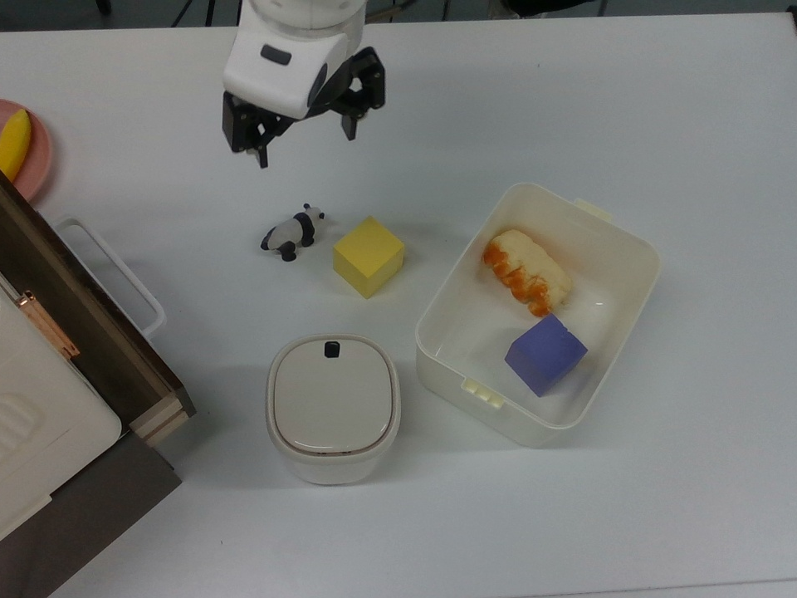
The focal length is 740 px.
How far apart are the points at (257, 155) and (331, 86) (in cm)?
13.5
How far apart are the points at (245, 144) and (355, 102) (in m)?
0.111
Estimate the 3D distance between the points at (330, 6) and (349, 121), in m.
0.212
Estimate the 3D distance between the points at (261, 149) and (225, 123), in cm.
4.0
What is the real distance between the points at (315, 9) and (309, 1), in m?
0.008
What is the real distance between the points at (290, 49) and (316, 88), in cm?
3.3
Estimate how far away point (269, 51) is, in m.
0.516
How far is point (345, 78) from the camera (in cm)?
59.7
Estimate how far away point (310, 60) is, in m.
0.516
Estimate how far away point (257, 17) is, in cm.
51.9
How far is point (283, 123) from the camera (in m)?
0.644
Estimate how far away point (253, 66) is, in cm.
51.5
